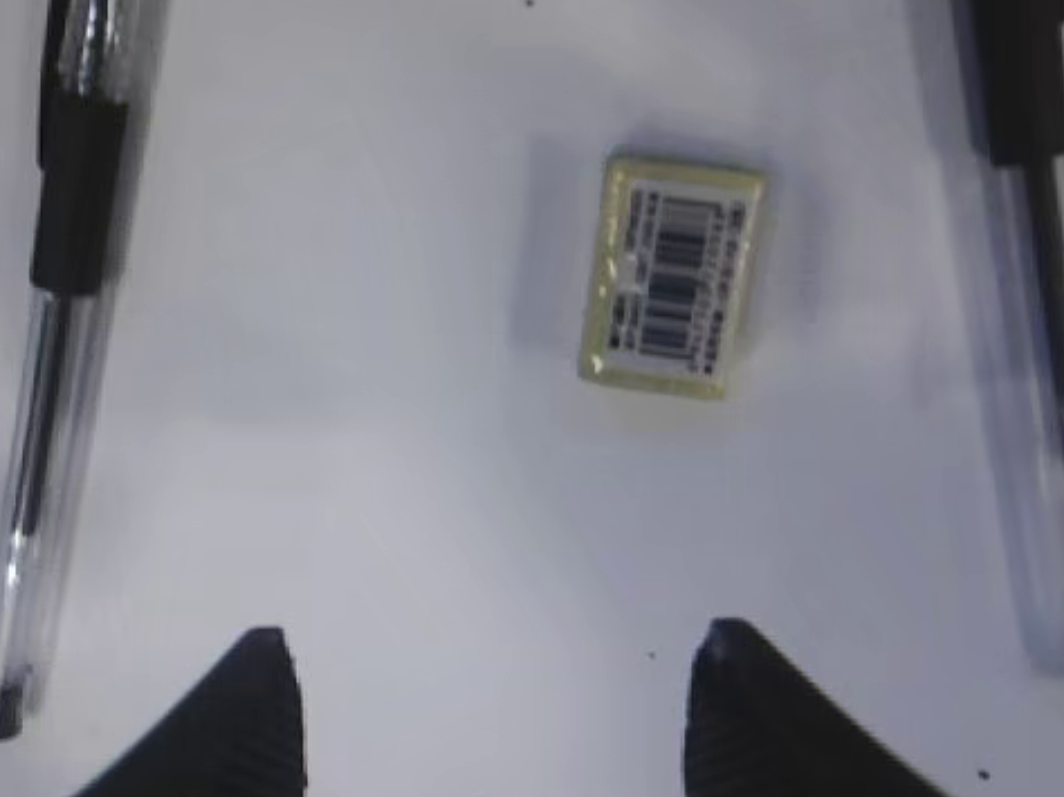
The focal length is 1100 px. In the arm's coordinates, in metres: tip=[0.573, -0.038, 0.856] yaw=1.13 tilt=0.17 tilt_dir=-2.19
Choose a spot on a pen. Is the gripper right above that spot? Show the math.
Pen: at (90, 41)
Going straight down, the gripper lands at: (539, 440)
Gap right in the picture ≈ -0.067 m
Gap up in the picture ≈ 0.059 m
Picture right, in the arm's axes = (cos(yaw), sin(yaw)) = (cos(1.13), sin(1.13)) = (0.427, 0.904)
Picture up, in the arm's axes = (-sin(yaw), cos(yaw)) = (-0.904, 0.427)
Move = gap right × picture right + gap up × picture up = -0.067 × (0.427, 0.904) + 0.059 × (-0.904, 0.427) = (-0.082, -0.035) m
Goal = tip + move = (0.573, -0.038) + (-0.082, -0.035) = (0.491, -0.073) m
Length of the move = √((-0.082)² + (-0.035)²) = 0.089 m
Lined up (within 0.02 m)? 0.089 ≥ 0.02, so no
